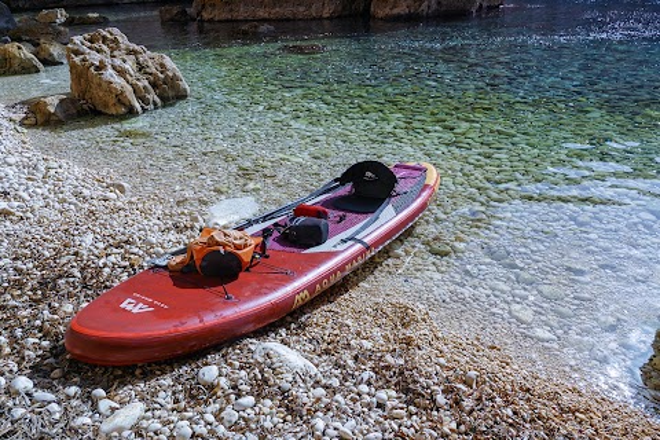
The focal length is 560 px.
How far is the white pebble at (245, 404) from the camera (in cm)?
337.1
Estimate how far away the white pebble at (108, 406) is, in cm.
330.8
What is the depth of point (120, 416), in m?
3.205
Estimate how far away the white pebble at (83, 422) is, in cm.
320.7
